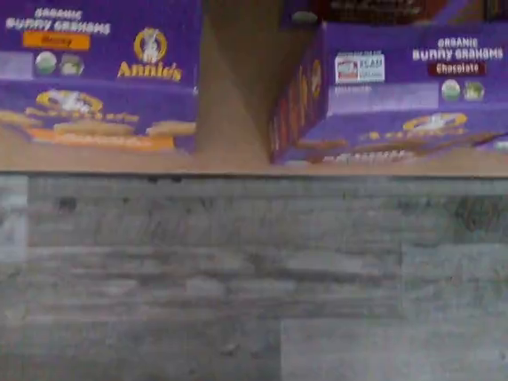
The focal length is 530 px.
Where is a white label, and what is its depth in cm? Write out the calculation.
Pixel: (353, 68)
Endpoints: (335, 68), (384, 68)
Size in the image = 384 - 335 = 49 px
Real size ≈ 2.5 cm
Distance from the camera = focal length * real size / size in the image = 530 * 2.5 / 49 = 27.0 cm
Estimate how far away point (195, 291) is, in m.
0.533
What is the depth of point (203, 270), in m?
0.535
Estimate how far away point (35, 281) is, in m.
0.521
